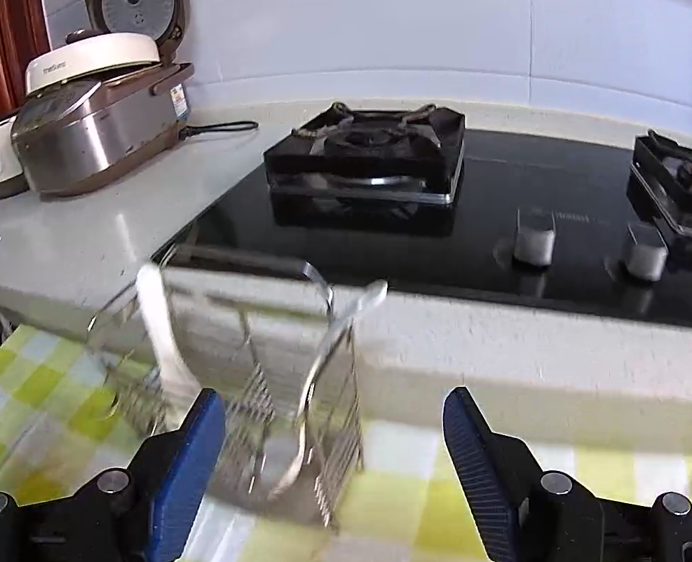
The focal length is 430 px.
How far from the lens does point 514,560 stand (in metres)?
0.065

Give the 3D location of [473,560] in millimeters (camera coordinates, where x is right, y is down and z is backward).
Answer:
(87, 186, -236)

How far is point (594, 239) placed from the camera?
0.361 meters

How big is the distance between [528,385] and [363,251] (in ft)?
0.610

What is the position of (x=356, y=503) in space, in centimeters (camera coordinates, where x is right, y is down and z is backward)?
(0.9, 16.1, -28.4)

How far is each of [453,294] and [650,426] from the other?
17.9cm

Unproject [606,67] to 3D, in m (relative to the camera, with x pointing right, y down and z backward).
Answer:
(0.454, -0.372, -0.585)

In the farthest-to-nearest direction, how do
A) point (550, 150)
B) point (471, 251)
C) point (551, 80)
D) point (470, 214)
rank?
1. point (551, 80)
2. point (550, 150)
3. point (470, 214)
4. point (471, 251)

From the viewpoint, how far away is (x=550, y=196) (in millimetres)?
441

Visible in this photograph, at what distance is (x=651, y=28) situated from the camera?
1.667 feet

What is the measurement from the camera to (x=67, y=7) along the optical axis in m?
0.777

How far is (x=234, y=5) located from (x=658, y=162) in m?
0.778

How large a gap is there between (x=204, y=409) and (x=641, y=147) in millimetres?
603

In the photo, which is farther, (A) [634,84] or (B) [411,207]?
(A) [634,84]

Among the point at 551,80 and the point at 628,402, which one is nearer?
the point at 628,402

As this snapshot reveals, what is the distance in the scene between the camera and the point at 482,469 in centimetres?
9.1

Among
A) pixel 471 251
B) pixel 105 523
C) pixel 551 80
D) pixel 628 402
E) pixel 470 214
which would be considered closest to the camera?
pixel 105 523

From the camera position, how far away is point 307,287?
0.340 metres

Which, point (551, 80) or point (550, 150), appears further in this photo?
point (551, 80)

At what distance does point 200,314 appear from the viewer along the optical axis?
0.917ft

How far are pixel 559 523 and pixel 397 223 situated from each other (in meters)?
0.362

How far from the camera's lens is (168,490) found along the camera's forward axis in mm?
76

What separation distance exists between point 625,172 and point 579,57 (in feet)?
0.820
